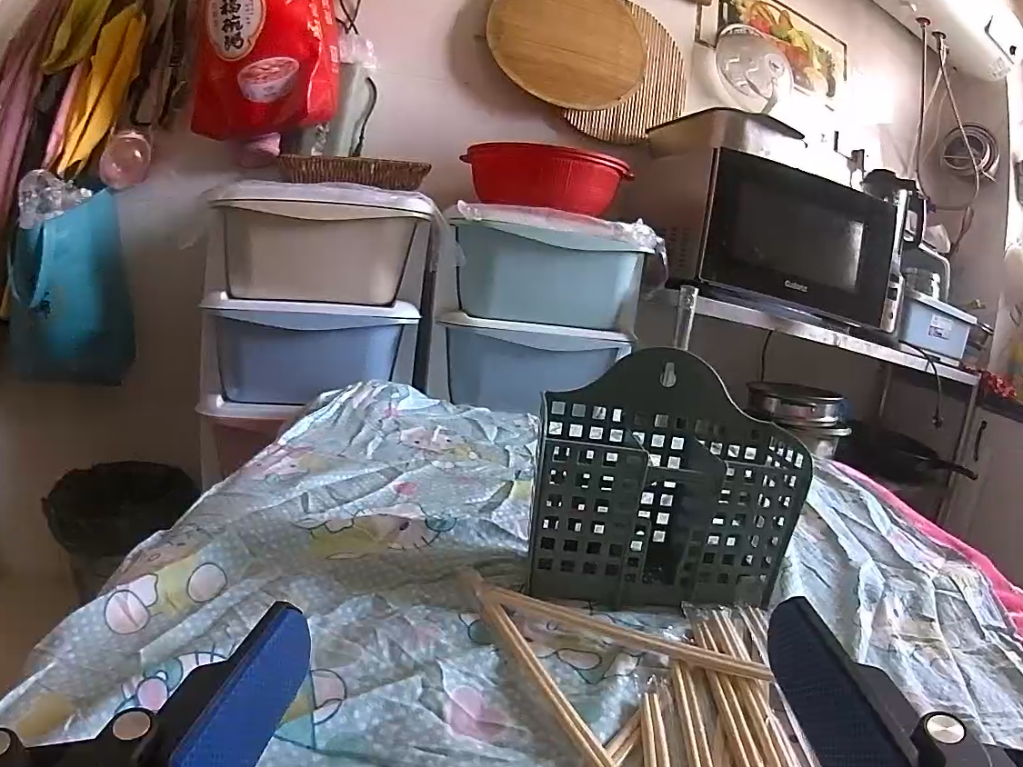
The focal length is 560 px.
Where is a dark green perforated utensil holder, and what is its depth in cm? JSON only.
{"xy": [668, 497], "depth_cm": 33.6}
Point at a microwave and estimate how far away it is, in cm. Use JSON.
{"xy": [745, 222], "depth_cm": 87.4}
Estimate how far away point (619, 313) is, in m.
0.915
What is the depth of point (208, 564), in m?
0.315
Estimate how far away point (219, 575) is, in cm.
30.8
